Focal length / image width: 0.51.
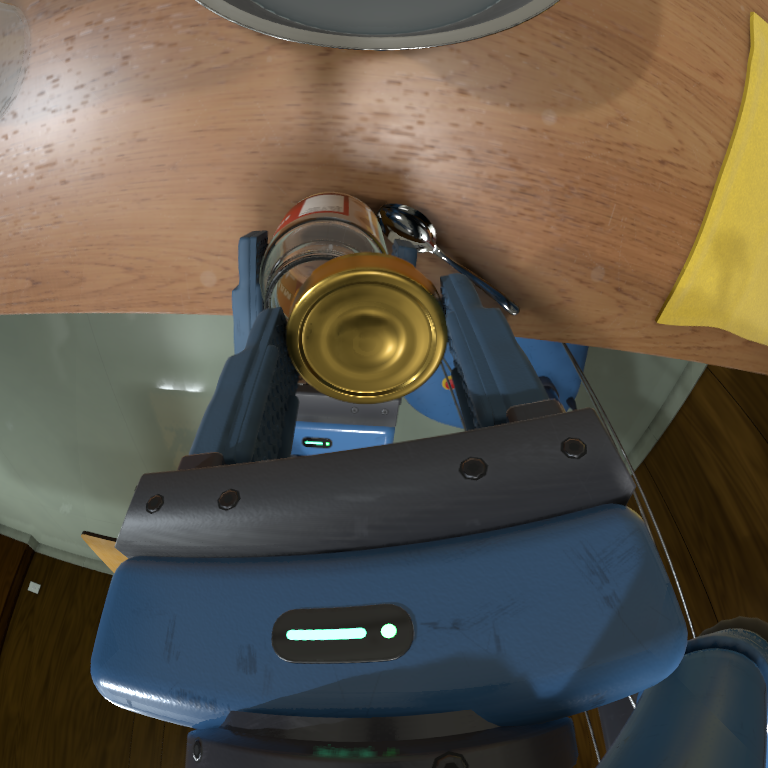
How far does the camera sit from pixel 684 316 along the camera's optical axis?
0.300 m

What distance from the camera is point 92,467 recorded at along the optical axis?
5.436 feet

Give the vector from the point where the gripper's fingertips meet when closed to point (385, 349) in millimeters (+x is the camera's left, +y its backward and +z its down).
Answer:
(-7, 9, 12)

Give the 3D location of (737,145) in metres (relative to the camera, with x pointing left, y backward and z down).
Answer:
(-0.298, -0.189, -0.201)

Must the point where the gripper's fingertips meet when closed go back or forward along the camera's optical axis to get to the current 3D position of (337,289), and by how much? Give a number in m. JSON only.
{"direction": "back", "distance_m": 0.024}

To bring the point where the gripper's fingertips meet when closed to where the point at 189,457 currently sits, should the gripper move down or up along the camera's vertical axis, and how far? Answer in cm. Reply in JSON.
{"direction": "down", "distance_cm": 4.3}

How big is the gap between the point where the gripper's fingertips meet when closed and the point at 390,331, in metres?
0.017

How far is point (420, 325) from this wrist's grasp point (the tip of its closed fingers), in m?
0.024

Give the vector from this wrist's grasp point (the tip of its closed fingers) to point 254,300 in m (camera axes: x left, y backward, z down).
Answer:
(0.063, -0.051, -0.021)

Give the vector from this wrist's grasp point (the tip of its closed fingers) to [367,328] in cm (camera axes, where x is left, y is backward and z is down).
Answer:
(-0.1, 1.5, 0.5)

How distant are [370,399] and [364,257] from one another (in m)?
0.057

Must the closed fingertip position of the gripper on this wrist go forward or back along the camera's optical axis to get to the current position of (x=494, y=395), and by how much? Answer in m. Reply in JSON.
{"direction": "back", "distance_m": 0.063}

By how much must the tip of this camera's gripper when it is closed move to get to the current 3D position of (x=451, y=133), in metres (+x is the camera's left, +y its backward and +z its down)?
(-0.050, -0.062, -0.136)

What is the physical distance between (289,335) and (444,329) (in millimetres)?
55

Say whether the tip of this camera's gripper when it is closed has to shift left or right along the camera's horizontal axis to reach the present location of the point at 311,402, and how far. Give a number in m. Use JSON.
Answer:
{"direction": "left", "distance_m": 0.035}

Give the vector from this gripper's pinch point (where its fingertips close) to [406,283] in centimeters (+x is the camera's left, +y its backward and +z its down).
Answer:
(-1.4, 2.5, -0.8)

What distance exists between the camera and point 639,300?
11.64 inches

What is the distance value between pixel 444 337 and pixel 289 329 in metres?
0.055

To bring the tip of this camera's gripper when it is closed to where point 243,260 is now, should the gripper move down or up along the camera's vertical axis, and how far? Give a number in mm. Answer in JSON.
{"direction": "up", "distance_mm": 40}

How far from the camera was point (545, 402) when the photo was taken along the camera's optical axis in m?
0.080
